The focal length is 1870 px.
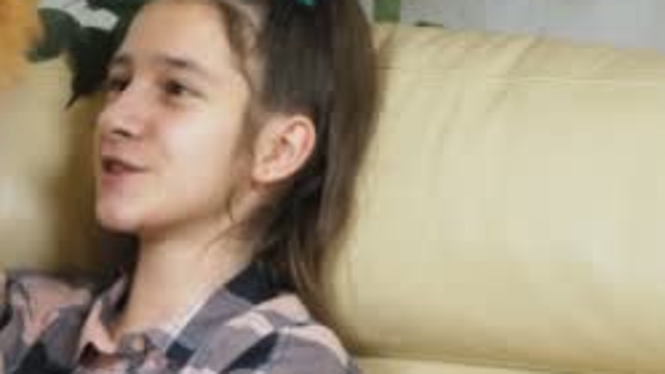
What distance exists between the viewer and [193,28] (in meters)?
1.64

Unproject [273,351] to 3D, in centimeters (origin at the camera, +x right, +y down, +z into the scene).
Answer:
(-5, 13, 148)

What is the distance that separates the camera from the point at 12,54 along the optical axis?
1507 mm

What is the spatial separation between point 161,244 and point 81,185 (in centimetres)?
17

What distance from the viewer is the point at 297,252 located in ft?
5.40

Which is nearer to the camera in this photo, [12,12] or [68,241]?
[12,12]

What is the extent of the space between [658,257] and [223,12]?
1.41 ft

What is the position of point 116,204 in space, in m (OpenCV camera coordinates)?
(-0.18, 0.01, 1.58)

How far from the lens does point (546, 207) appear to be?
1.59 m

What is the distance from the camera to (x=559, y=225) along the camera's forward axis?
1584 millimetres

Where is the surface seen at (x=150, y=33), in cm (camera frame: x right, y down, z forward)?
(-16, -13, 164)

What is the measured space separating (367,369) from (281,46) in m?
0.30

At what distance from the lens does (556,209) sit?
5.21ft

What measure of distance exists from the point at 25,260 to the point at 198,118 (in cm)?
27

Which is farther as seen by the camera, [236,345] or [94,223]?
[94,223]

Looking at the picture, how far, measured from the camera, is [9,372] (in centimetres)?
163

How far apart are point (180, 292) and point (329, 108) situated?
0.70ft

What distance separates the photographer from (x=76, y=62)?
5.91 ft

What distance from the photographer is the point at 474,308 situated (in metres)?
1.62

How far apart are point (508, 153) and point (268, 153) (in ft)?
0.68
